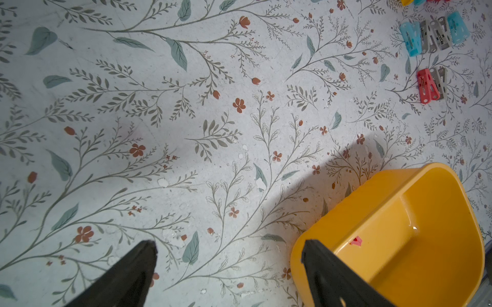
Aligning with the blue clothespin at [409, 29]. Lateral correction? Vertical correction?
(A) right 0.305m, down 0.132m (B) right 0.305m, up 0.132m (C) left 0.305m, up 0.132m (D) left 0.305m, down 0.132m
B
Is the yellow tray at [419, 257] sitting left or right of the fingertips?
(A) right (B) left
A
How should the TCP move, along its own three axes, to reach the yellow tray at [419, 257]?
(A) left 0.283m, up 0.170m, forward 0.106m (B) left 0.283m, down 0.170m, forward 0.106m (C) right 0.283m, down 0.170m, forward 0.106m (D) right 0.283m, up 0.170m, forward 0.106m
C
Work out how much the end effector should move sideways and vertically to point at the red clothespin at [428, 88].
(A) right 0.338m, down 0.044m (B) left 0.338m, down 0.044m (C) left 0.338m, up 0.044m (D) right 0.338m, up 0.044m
D
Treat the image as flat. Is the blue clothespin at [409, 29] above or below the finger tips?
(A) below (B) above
B
